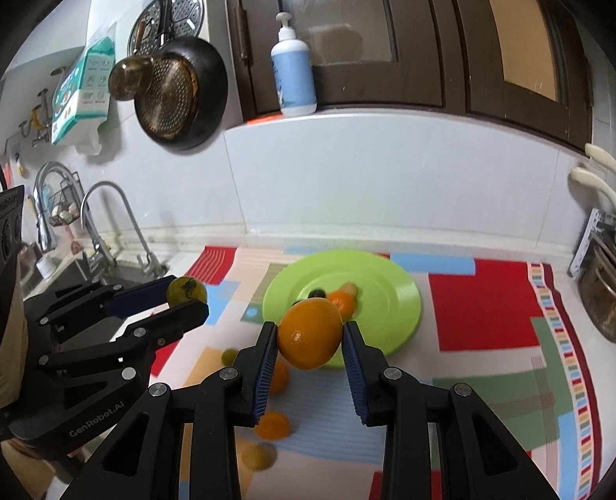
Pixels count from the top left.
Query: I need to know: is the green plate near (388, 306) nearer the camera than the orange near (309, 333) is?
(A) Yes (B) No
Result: B
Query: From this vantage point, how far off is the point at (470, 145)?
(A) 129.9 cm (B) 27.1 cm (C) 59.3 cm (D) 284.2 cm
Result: B
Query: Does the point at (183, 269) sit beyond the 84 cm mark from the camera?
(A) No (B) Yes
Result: A
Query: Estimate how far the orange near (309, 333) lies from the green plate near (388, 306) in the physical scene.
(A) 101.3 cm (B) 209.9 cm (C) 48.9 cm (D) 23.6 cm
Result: D
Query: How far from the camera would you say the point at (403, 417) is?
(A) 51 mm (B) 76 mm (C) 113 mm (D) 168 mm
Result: A
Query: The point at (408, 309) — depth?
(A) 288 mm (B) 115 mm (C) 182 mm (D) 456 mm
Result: A
